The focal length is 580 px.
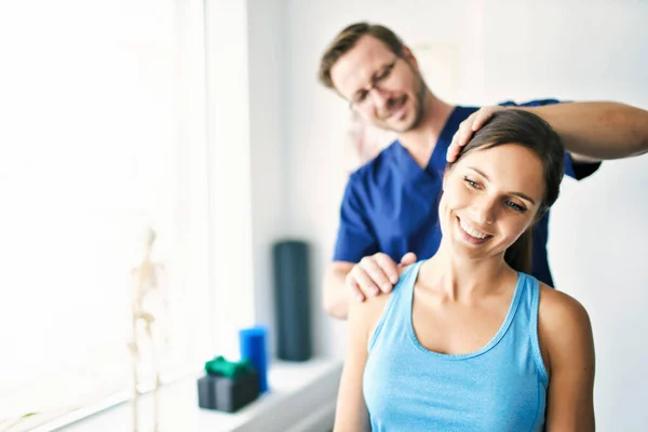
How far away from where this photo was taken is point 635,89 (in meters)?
1.68

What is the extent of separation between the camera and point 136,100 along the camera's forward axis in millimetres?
1931

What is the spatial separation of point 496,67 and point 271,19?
893mm

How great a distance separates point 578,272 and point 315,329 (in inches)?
41.4

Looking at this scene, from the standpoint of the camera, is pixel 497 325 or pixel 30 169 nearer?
pixel 497 325

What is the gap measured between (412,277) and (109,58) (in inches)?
48.0

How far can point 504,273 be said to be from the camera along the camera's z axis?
1.14m

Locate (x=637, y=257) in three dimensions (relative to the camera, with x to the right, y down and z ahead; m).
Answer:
(0.92, 0.12, 1.71)

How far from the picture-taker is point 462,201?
3.47 feet

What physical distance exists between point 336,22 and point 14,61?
3.76ft

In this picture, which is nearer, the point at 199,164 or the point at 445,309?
the point at 445,309

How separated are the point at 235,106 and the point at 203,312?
78 centimetres

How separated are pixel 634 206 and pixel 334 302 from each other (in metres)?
0.94

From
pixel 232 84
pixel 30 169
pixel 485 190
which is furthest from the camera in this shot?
pixel 232 84

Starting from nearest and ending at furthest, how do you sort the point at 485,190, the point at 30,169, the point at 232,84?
the point at 485,190 < the point at 30,169 < the point at 232,84

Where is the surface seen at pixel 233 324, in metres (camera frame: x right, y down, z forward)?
(-0.34, 0.41, 2.19)

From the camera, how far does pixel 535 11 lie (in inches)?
70.2

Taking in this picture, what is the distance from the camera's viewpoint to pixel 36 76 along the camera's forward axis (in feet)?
5.31

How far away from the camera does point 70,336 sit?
1.73 metres

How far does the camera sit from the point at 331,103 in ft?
7.41

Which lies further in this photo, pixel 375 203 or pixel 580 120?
pixel 375 203

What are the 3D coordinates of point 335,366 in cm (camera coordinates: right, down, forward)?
(4, 58, 223)

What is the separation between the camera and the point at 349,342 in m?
1.22
